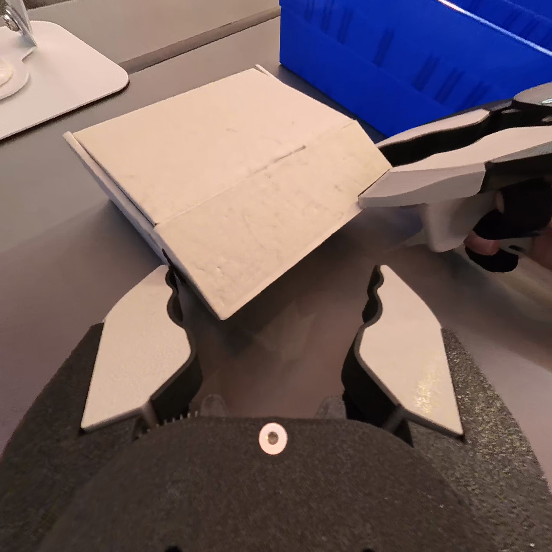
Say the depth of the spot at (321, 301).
Roughly 17.2 cm.
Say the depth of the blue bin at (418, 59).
Roughly 19.8 cm.
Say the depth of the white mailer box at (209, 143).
Roughly 13.4 cm.
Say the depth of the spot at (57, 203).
Roughly 17.9 cm.
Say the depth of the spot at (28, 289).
Roughly 15.1 cm.
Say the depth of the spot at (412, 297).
Roughly 9.7 cm.
